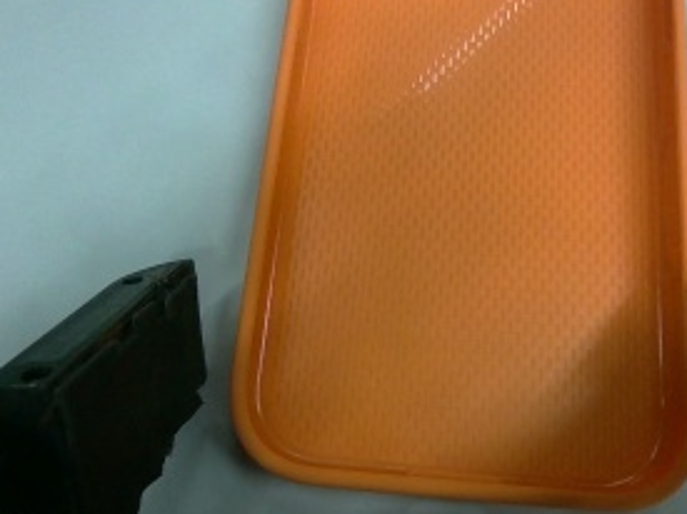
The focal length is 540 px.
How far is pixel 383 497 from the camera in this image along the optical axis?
0.089 metres

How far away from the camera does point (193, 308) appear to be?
0.281ft

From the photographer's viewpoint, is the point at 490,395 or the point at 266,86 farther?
the point at 266,86

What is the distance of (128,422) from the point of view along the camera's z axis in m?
0.069

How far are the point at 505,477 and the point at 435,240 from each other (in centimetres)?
4.3

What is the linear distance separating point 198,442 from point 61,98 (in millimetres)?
75

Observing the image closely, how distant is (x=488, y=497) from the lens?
8.3 cm

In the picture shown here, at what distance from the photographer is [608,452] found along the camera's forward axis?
0.086m

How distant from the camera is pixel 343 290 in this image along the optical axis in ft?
0.321

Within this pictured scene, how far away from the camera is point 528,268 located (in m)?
0.096

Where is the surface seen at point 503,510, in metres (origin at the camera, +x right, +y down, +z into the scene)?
(0.027, 0.042, 0.087)

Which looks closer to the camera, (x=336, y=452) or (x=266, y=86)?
(x=336, y=452)

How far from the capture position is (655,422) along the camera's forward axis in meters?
0.087

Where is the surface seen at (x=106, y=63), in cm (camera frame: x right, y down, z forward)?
(-4.9, -4.0, 11.8)

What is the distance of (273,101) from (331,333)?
0.045 m

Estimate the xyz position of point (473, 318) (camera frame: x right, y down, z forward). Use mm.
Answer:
(23, 11, 95)

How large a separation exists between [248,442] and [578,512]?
5.6 centimetres

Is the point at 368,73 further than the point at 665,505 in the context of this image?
Yes

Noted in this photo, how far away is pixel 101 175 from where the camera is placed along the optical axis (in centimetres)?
11.1

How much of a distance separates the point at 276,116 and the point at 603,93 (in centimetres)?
6.4

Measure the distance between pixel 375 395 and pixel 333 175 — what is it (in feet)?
0.136
